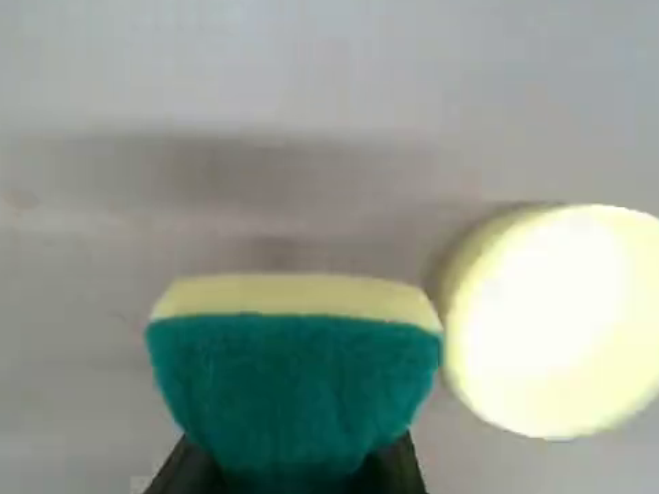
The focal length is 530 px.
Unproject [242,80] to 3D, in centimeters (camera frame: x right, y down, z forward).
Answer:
(-3.6, -7.0, 22.8)

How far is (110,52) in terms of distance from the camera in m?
0.22

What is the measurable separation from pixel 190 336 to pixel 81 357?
17.3 centimetres

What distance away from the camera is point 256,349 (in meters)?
0.11

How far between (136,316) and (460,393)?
0.519 feet

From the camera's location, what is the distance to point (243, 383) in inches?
4.48

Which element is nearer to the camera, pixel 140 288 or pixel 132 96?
pixel 132 96

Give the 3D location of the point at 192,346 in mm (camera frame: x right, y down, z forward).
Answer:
(-29, 21, 113)

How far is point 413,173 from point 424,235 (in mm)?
31

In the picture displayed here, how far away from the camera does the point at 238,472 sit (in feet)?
0.39

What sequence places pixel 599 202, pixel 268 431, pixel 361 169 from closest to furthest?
1. pixel 268 431
2. pixel 361 169
3. pixel 599 202

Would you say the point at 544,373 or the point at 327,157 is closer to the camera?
the point at 327,157

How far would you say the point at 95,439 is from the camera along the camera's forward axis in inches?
10.63

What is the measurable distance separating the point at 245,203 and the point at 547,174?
147mm

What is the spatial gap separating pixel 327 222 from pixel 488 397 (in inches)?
4.42

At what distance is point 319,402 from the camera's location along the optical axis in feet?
0.38

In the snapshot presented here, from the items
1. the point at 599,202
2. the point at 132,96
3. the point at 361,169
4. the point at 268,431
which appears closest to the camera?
the point at 268,431

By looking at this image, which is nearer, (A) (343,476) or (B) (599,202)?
(A) (343,476)

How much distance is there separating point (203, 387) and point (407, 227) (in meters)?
0.16

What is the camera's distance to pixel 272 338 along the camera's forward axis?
112 mm

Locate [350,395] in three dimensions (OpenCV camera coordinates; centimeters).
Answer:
(0.5, 3.3, 11.5)

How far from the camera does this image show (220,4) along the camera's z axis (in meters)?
0.22

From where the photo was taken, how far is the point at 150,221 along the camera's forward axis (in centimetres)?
24.0
